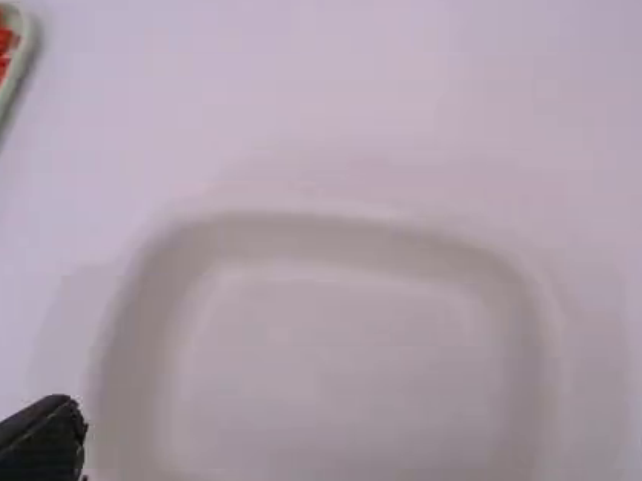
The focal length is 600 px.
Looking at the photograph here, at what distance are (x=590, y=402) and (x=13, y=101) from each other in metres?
0.36

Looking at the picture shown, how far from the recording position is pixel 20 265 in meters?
0.33

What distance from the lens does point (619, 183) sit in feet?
0.95

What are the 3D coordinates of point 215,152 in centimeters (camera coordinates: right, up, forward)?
(-5.8, 4.9, 33.4)

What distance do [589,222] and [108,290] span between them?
8.86 inches

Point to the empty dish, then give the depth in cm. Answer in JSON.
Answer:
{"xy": [336, 354], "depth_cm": 27.9}

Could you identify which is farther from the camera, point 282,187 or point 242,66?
point 242,66

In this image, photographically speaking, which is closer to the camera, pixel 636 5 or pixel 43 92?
pixel 636 5

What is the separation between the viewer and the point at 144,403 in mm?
277

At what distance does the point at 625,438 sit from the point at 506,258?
0.09 m

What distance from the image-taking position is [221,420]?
27.6 centimetres

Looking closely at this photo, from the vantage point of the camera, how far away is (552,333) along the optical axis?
0.757 feet

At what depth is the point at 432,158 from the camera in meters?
0.31

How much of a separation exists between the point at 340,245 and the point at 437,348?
6.4 cm

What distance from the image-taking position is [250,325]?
0.29m

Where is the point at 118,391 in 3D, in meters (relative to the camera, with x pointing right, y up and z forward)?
(-0.086, -0.064, 0.267)

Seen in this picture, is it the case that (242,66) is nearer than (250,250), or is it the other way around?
(250,250)

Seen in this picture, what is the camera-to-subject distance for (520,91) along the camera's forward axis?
1.045 ft
